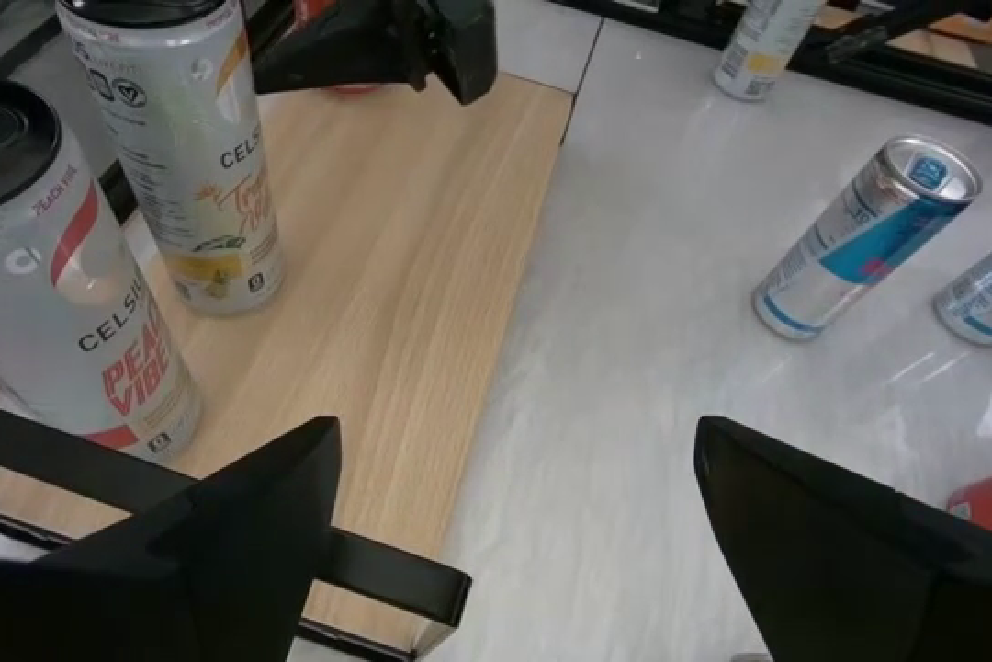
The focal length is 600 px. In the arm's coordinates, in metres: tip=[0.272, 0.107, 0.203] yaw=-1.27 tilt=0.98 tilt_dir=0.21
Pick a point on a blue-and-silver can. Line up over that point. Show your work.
Blue-and-silver can: pixel (913, 190)
Going straight down, the gripper lands at: (424, 635)
Offset right in the picture ~ 0.239 m
Offset up in the picture ~ 0.193 m
Picture right, in the arm's axes = (cos(yaw), sin(yaw)) = (cos(-1.27), sin(-1.27)) = (0.296, -0.955)
Picture up, in the arm's axes = (-sin(yaw), cos(yaw)) = (0.955, 0.296)
Move = offset right * picture right + offset up * picture up = 0.239 * (0.296, -0.955) + 0.193 * (0.955, 0.296) = (0.255, -0.171) m
Goal = tip + move = (0.272, 0.107) + (0.255, -0.171) = (0.527, -0.064) m
Length of the move = sqrt(0.255**2 + (-0.171)**2) = 0.307 m
Lined up before moving (within 0.02 m)? 0.307 >= 0.02, so no
